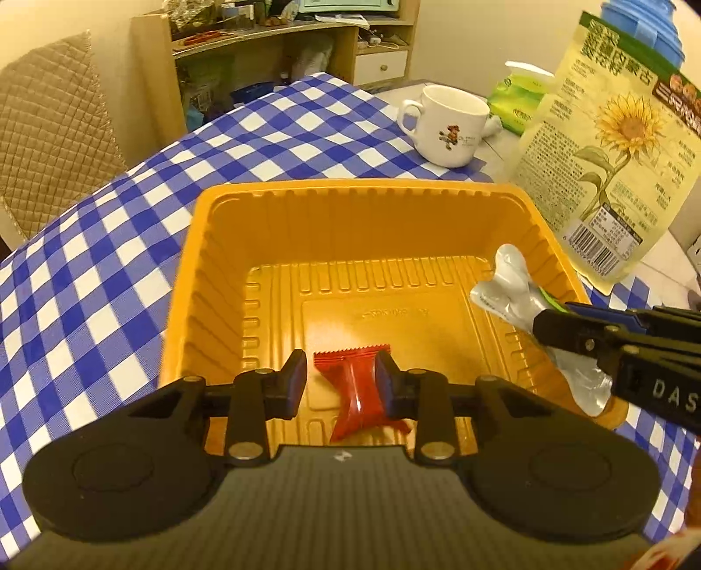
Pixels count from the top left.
How much distance separates the camera from pixel x=545, y=277 (metres)? ~0.220 m.
Check which of pixel x=248, y=350 and the white mug seen at x=447, y=127 is farther from the camera. The white mug seen at x=447, y=127.
What's the camera depth reading for the red snack packet seen at x=357, y=395 (metres)? ~0.174 m.
What's the depth of pixel x=241, y=32 in this frame (metres)? ~0.639 m.
Estimate the camera's range to the green tissue pack seen at x=517, y=101. Answer in metres. ~0.442 m.
The green tissue pack seen at x=517, y=101 to the orange plastic tray seen at x=351, y=187, how far (metres)? ~0.431 m.
dist the white mug seen at x=447, y=127 to the red snack packet seen at x=357, y=395 (metres)? ~0.298 m.
